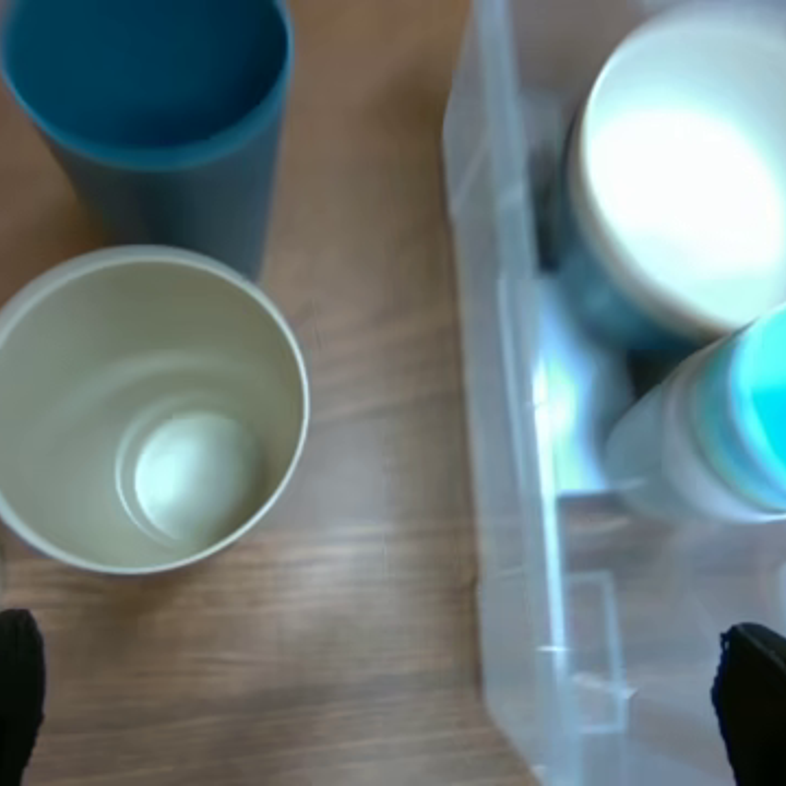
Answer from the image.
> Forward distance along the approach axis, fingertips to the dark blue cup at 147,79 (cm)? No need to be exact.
20 centimetres
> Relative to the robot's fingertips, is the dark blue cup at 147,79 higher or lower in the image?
higher
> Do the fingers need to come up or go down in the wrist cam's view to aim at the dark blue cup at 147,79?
up
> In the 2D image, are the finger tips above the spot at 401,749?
yes
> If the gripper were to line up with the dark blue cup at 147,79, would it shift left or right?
left
